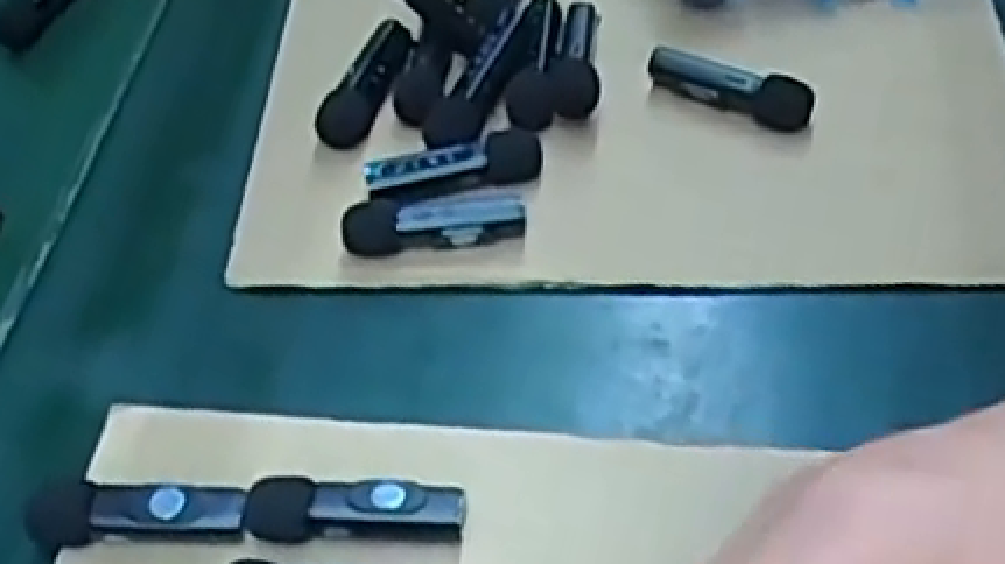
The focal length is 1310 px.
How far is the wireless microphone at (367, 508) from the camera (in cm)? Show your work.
Edges: (243, 508), (465, 508)
Real size across the line of sight: about 6.6 cm
Size in the image = 465 - 243 = 222 px
Depth = focal length * real size / size in the image = 1310 * 6.6 / 222 = 38.9 cm
